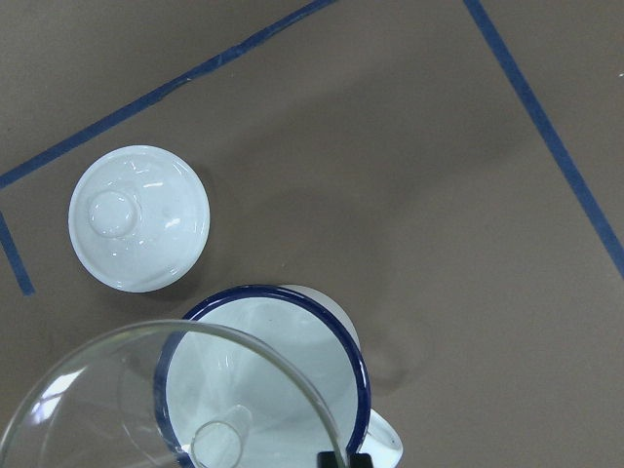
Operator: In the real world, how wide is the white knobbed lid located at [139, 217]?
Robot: 9.7 cm wide.
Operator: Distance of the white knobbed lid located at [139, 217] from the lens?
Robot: 30.9 cm or so.
